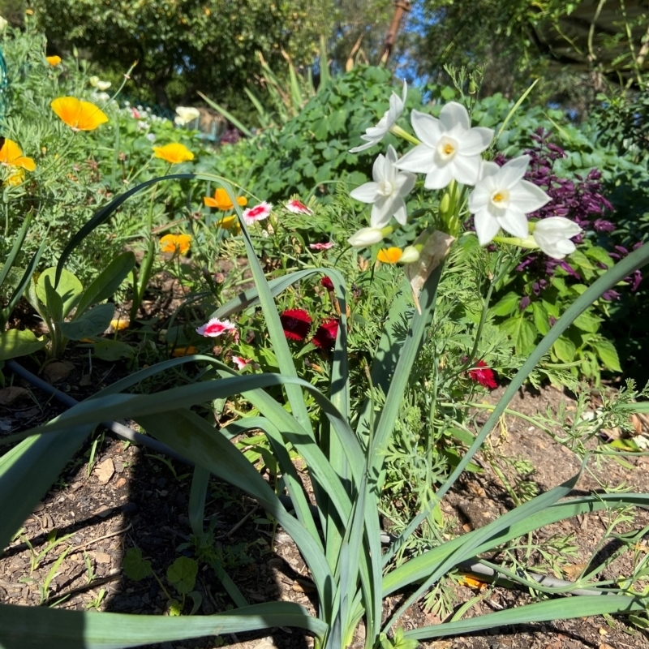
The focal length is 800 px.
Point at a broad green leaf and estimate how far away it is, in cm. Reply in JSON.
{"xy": [106, 282], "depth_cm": 65.4}
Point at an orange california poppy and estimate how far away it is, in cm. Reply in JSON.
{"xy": [79, 113], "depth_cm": 69.9}
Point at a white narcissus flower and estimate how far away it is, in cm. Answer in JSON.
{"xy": [446, 148], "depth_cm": 39.5}
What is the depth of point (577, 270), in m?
0.75
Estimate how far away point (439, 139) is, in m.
0.39
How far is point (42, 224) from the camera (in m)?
0.70
